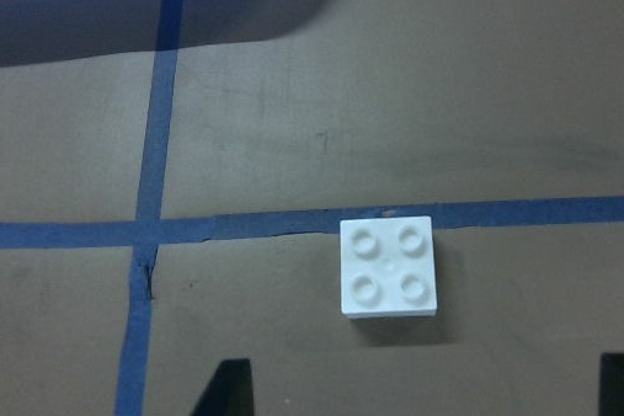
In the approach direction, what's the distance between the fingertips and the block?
3.9 cm

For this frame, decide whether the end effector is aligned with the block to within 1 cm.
no

